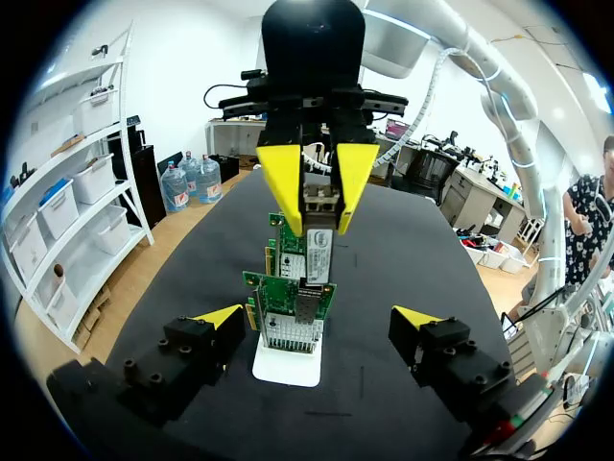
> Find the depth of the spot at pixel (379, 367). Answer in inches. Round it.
I'd say 9 in.
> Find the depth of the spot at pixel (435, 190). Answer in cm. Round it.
The depth is 171 cm.
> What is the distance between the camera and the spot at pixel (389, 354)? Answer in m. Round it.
Looks like 0.23 m.
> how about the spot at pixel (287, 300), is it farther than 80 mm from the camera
yes
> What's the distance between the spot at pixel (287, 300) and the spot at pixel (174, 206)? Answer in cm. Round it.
Around 201 cm, point to point.
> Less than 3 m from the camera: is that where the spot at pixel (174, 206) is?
yes
